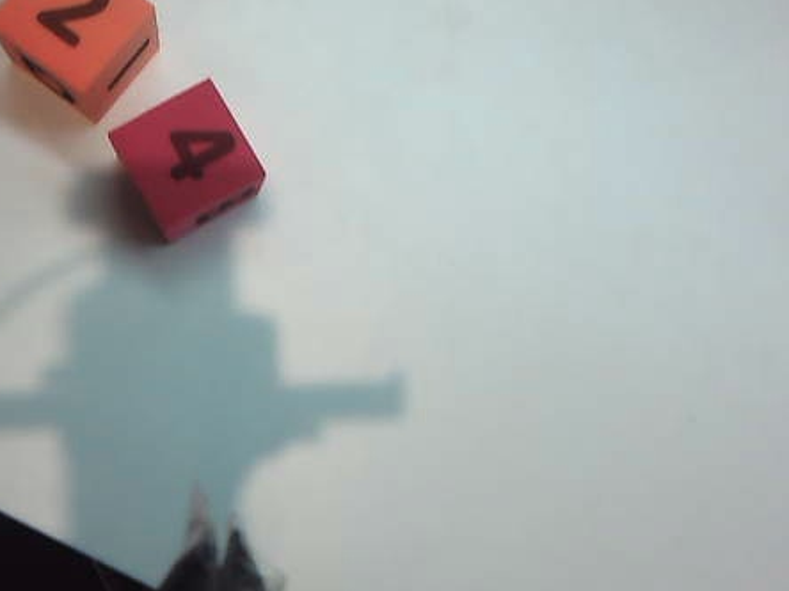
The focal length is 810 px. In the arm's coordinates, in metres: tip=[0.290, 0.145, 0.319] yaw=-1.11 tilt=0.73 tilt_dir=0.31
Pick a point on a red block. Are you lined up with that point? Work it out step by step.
Red block: at (191, 162)
Spot straight below the gripper: (198, 416)
Error right in the picture: about -0.007 m
Error up in the picture: about 0.109 m
Picture right, in the arm's axes = (cos(yaw), sin(yaw)) = (cos(-1.11), sin(-1.11)) = (0.445, -0.896)
Picture up, in the arm's axes = (-sin(yaw), cos(yaw)) = (0.896, 0.445)
Move = error right * picture right + error up * picture up = -0.007 * (0.445, -0.896) + 0.109 * (0.896, 0.445) = (0.095, 0.055) m
Goal = tip + move = (0.290, 0.145) + (0.095, 0.055) = (0.385, 0.200) m
Length of the move = sqrt(0.095^2 + 0.055^2) = 0.110 m
Lined up (within 0.02 m)? 0.110 >= 0.02, so no
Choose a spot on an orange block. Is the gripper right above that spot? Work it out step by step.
Orange block: at (73, 23)
Spot straight below the gripper: (198, 416)
Error right in the picture: about -0.059 m
Error up in the picture: about 0.167 m
Picture right, in the arm's axes = (cos(yaw), sin(yaw)) = (cos(-1.11), sin(-1.11)) = (0.445, -0.896)
Picture up, in the arm's axes = (-sin(yaw), cos(yaw)) = (0.896, 0.445)
Move = error right * picture right + error up * picture up = -0.059 * (0.445, -0.896) + 0.167 * (0.896, 0.445) = (0.123, 0.127) m
Goal = tip + move = (0.290, 0.145) + (0.123, 0.127) = (0.413, 0.272) m
Length of the move = sqrt(0.123^2 + 0.127^2) = 0.177 m
Lined up (within 0.02 m)? 0.177 >= 0.02, so no
